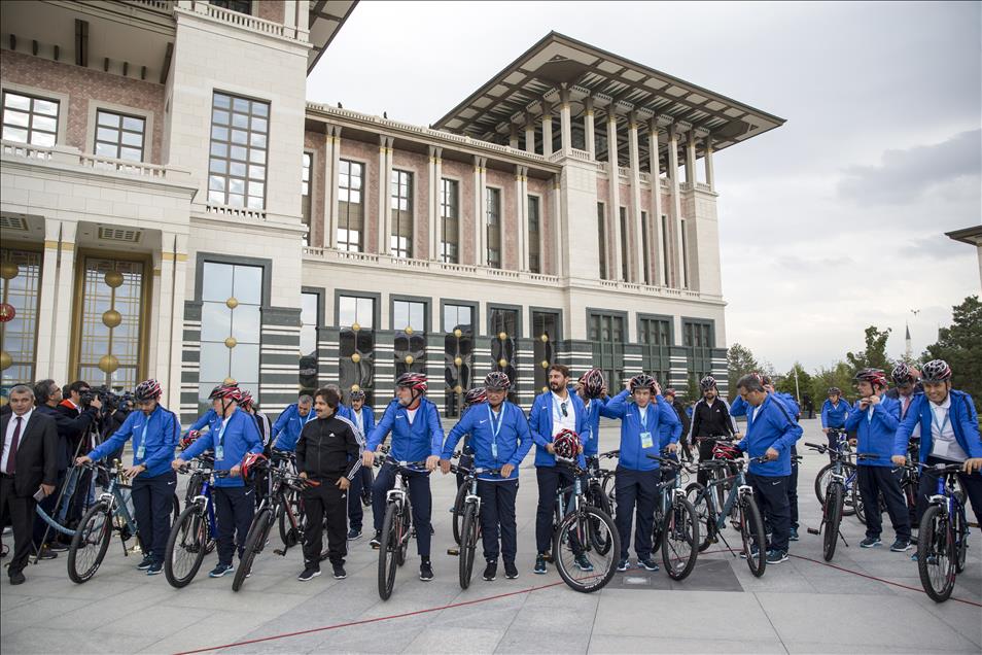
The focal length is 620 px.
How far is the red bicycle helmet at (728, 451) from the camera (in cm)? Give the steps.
Edges: (713, 451), (743, 453)
Real span ~ 35.7 cm
Apparent span = sqrt((743 - 713)**2 + (453 - 451)**2) = 30 px
Depth = focal length * real span / apparent span = 620 * 35.7 / 30 = 737.8 cm
